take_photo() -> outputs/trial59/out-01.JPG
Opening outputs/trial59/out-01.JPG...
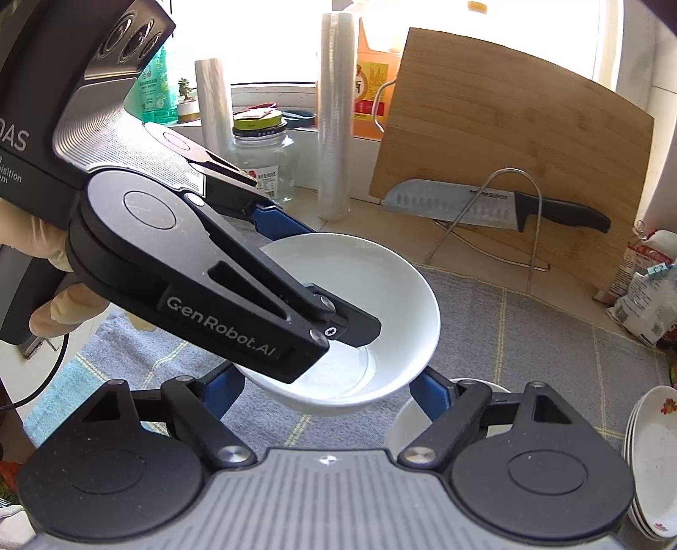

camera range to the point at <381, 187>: 15.5 inches
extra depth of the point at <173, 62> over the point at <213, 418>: 17.4 inches
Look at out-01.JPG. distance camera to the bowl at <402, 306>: 6.3 inches
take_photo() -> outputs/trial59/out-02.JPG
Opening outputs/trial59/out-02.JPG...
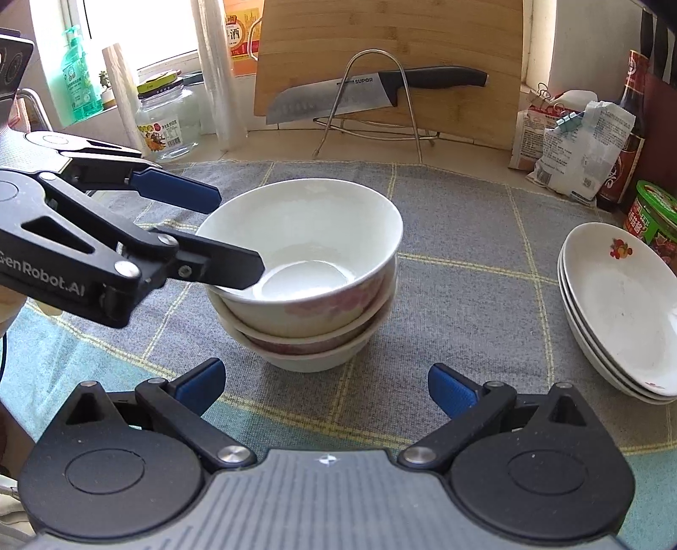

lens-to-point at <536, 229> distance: 11.1 inches
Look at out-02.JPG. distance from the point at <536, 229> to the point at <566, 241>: 3.4 inches
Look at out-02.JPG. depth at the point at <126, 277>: 3.0 inches
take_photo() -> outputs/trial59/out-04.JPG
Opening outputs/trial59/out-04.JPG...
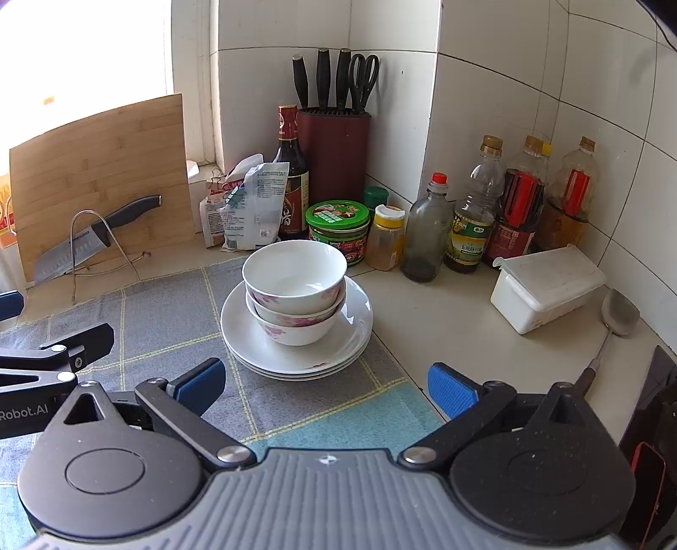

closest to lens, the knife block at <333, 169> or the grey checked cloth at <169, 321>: The grey checked cloth
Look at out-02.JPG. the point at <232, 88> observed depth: 15.2 inches
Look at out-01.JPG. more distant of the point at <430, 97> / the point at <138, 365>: The point at <430, 97>
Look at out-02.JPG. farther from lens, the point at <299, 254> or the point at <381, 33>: The point at <381, 33>
